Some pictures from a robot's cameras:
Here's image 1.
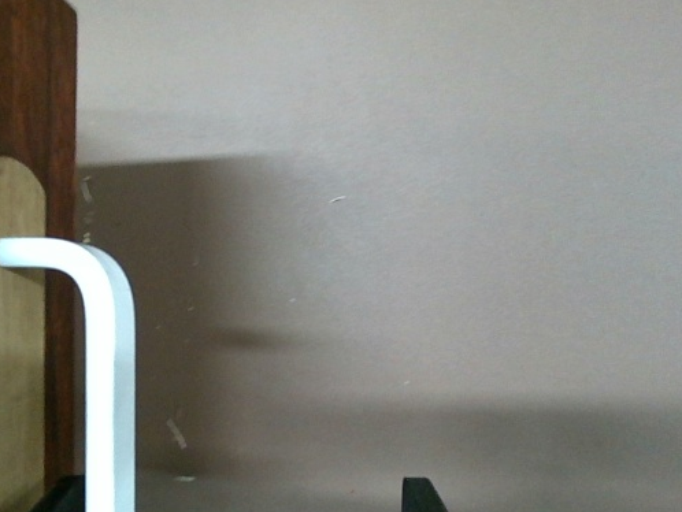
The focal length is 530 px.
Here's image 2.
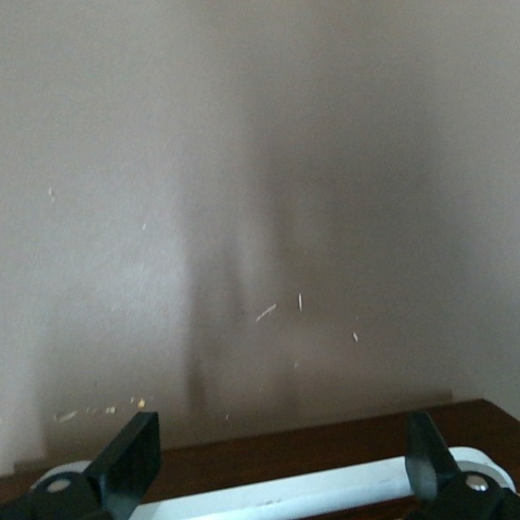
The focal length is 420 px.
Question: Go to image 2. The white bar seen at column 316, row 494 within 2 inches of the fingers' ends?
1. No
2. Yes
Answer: 2

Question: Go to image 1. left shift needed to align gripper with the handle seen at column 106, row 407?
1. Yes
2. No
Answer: 1

